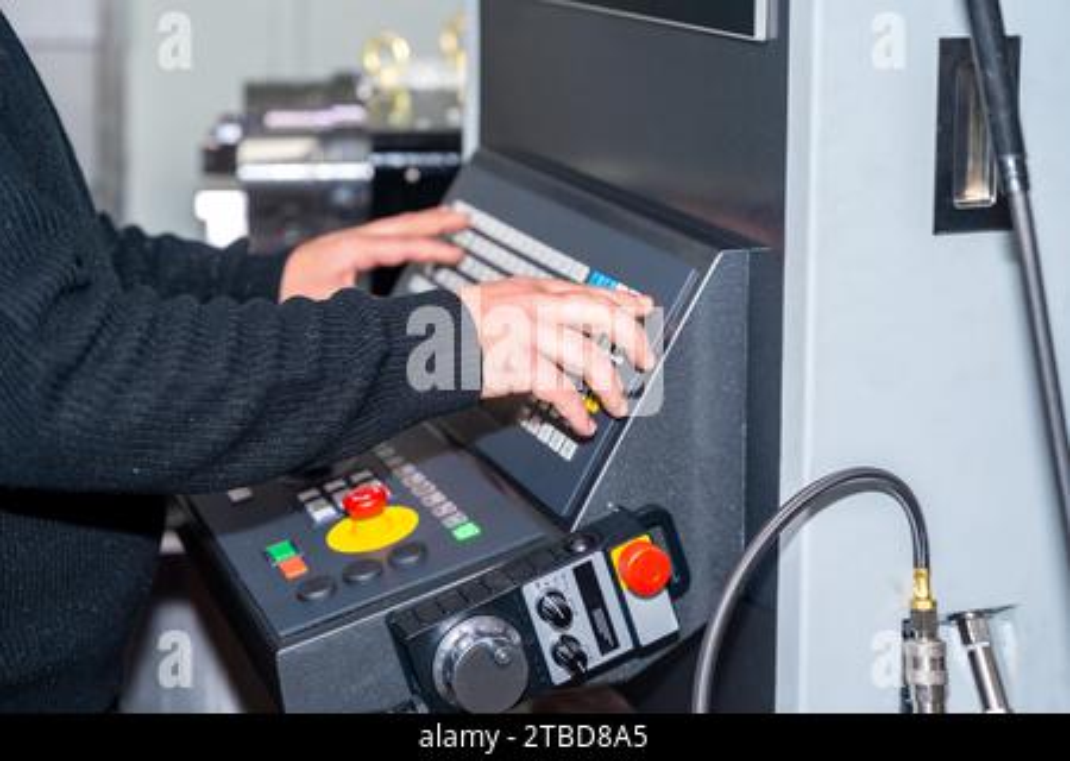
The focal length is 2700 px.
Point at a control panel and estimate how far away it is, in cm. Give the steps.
Position in the image: (510, 488)
Edge pixels: (286, 707), (762, 255)
Apparent size = √((762 - 286)² + (707 - 255)²) = 656 px
True size ≈ 53.0 cm
Depth = focal length × true size / apparent size = 2700 × 53.0 / 656 = 218.1 cm
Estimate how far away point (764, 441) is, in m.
2.192
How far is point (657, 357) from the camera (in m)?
2.159
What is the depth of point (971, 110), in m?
2.127
